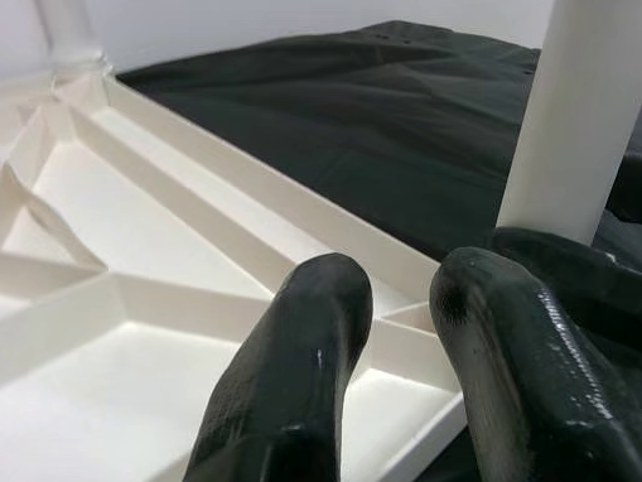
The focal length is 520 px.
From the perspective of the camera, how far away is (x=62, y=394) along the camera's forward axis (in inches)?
7.84

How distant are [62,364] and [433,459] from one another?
150 millimetres

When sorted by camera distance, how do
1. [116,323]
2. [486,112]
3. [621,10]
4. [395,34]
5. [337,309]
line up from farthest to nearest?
1. [395,34]
2. [486,112]
3. [116,323]
4. [621,10]
5. [337,309]

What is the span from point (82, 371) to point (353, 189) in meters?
0.195

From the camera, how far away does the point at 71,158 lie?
0.372 metres

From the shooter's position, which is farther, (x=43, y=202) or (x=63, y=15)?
(x=63, y=15)

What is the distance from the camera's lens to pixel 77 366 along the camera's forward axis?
0.693 ft

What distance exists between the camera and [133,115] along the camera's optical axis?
1.325 ft

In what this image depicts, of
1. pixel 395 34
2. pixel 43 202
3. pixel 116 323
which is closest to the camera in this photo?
pixel 116 323

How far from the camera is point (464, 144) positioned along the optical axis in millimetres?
408

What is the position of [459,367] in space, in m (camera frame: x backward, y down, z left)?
(-0.084, 0.021, -0.023)

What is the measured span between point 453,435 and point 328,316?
124 mm

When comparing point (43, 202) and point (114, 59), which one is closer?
point (43, 202)

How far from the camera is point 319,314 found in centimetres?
7.4

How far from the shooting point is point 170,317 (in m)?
0.225

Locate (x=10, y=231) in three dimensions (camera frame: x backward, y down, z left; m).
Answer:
(-0.286, -0.005, 0.166)

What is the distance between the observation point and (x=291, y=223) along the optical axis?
292 millimetres

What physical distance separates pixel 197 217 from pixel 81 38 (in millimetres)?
306

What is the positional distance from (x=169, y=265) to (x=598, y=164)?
0.197m

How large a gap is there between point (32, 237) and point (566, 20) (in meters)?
0.270

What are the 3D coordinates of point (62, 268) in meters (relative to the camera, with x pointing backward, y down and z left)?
(-0.242, 0.012, 0.118)

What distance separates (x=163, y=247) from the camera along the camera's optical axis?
0.274 metres

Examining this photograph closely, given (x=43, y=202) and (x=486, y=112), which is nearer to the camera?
(x=43, y=202)
